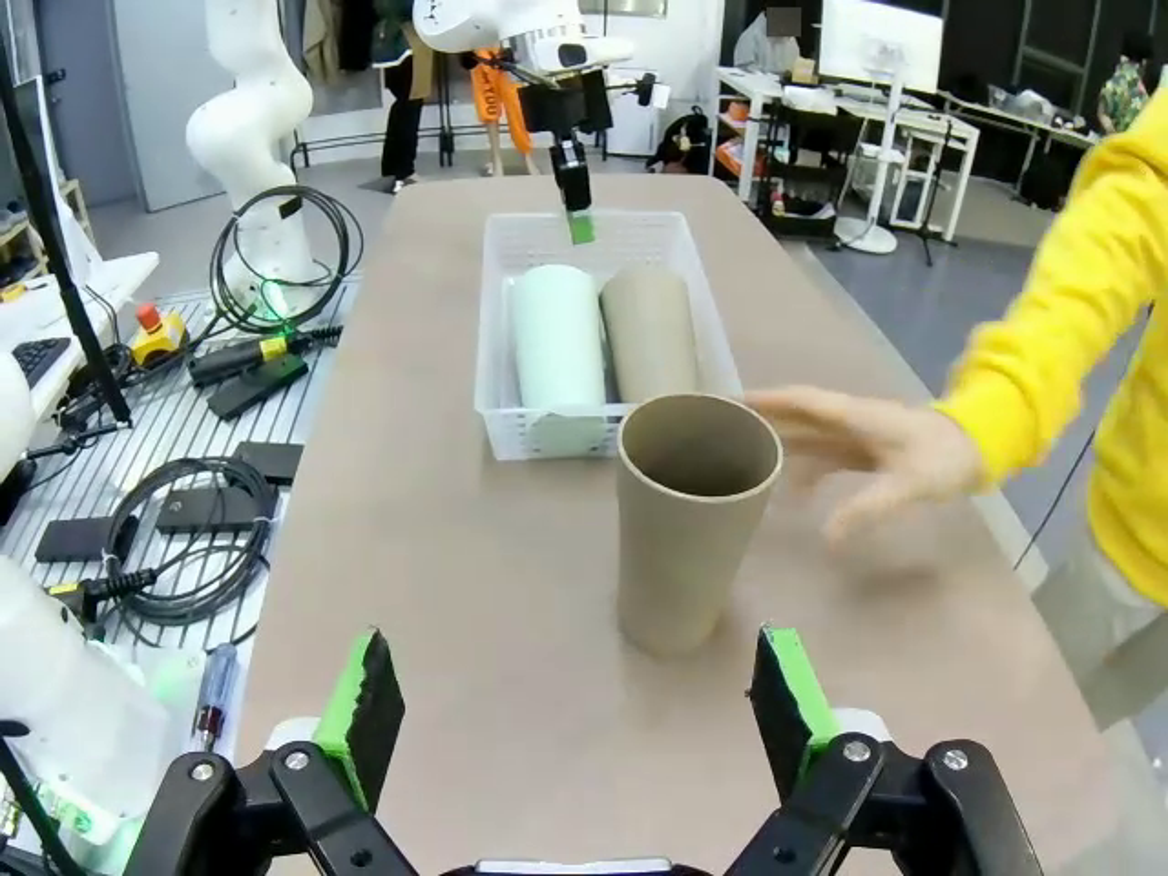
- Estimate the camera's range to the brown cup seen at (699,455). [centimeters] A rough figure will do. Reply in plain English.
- The z-distance from the camera to the brown cup seen at (699,455) is 39 cm.
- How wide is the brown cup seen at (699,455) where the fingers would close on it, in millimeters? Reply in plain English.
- To grasp the brown cup seen at (699,455), the gripper must open about 73 mm.
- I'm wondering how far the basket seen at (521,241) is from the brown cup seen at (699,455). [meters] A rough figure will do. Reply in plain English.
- The actual distance between the brown cup seen at (699,455) and the basket seen at (521,241) is close to 0.40 m.
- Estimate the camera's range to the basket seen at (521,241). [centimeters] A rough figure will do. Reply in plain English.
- The basket seen at (521,241) lies at roughly 69 cm from the camera.
